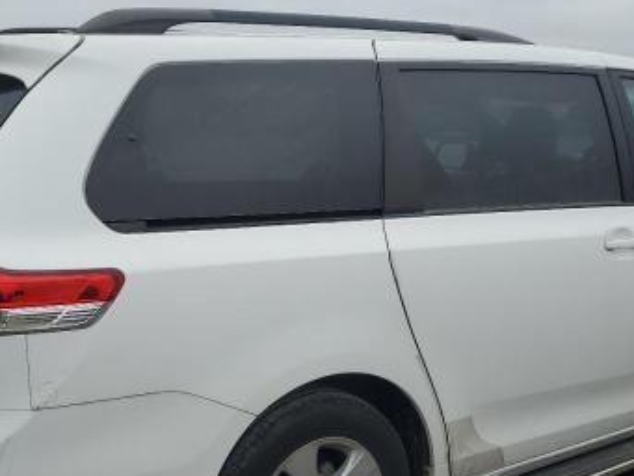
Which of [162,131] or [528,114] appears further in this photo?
[528,114]

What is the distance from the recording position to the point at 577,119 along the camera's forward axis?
353 centimetres

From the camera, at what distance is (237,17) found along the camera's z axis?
2.97 m

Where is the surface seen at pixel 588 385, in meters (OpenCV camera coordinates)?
(0.94, 0.51, 3.38)

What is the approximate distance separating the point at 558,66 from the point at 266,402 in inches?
68.6

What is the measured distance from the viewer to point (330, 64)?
9.69 ft

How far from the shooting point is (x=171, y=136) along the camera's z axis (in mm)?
2593

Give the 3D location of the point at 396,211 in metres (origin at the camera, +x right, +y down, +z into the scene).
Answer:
(0.24, -0.08, 2.92)

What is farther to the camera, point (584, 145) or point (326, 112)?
point (584, 145)

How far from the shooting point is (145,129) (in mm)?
2557

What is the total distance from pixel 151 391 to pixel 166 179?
1.79 ft

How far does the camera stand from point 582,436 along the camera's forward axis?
134 inches

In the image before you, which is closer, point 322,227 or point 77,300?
point 77,300

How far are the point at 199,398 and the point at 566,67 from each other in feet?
6.28

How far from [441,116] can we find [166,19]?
2.98 feet

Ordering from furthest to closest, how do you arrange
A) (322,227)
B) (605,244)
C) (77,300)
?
(605,244) > (322,227) > (77,300)

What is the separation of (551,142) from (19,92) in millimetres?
1799

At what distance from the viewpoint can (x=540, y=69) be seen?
3479 mm

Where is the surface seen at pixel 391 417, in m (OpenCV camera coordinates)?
(0.23, 0.55, 3.00)

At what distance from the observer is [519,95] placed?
339cm

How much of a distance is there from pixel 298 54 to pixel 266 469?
1.19 meters

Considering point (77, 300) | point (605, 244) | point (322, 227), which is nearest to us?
point (77, 300)

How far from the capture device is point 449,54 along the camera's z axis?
322 cm
